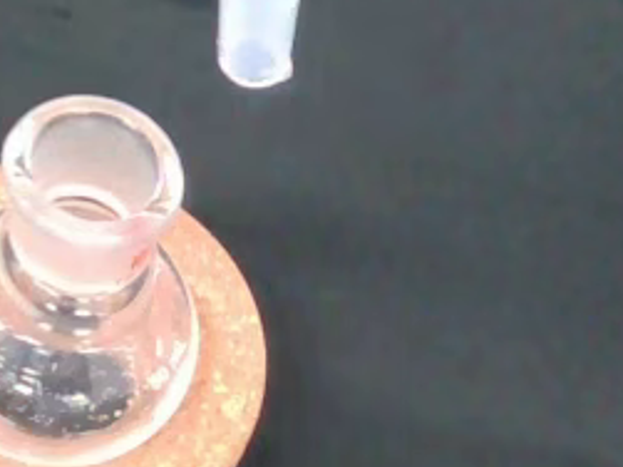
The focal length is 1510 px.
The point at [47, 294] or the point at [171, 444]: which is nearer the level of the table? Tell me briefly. The point at [171, 444] is lower.
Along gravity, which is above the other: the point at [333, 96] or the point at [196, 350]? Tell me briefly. It's the point at [196, 350].
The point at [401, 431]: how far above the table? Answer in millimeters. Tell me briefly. It's 0 mm up.
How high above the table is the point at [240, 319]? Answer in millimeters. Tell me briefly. Its height is 28 mm.
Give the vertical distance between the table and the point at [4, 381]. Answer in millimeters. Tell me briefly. Its height is 36 mm.
